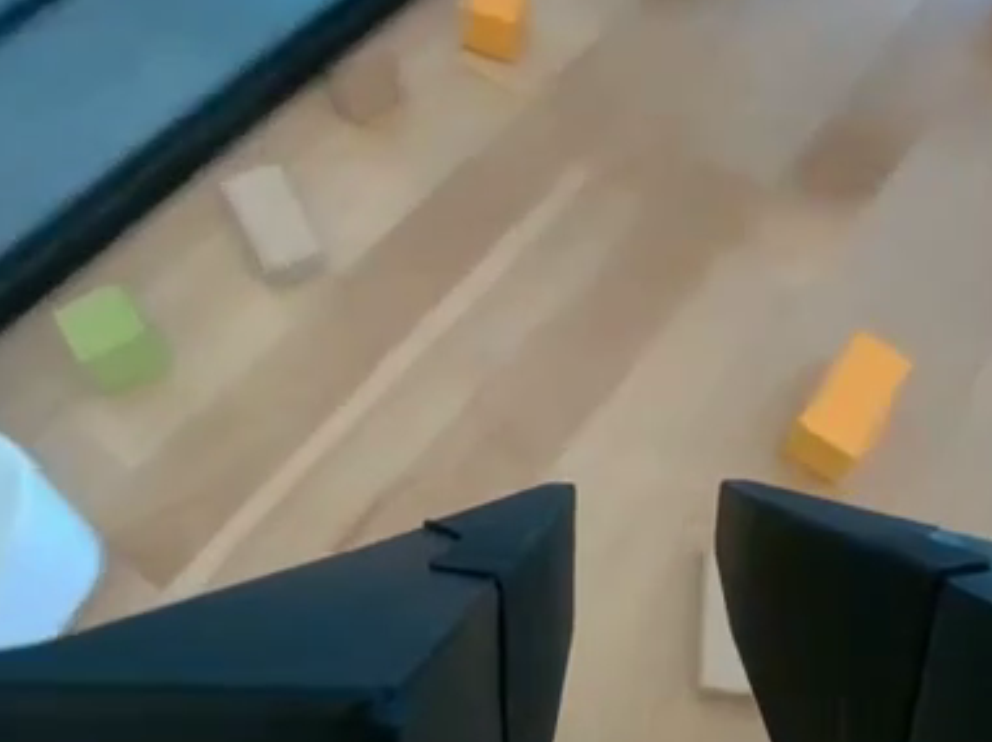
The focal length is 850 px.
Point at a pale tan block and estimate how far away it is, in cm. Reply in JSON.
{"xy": [264, 204], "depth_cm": 41.6}
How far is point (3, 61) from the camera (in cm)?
47.3
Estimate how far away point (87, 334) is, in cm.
36.0
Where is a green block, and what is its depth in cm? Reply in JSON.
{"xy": [121, 350], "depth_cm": 36.2}
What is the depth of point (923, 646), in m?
0.064
